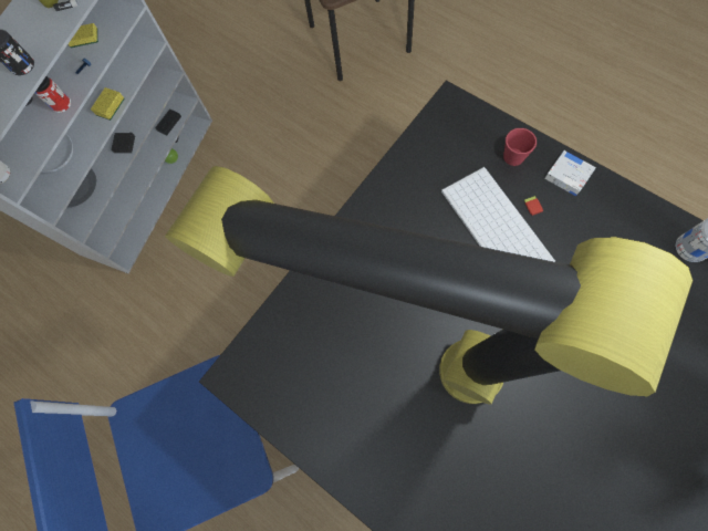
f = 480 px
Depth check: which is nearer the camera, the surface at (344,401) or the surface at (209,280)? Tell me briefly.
Pretty sure it's the surface at (344,401).

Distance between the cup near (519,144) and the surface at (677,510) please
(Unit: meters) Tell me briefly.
Close to 0.90 m.

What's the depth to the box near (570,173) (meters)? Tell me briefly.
About 1.21 m.

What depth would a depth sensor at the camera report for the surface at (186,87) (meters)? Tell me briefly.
That's 2.15 m.

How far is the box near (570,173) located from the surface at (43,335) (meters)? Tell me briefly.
~2.15 m

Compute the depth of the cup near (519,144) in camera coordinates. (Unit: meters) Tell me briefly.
Around 1.26 m.

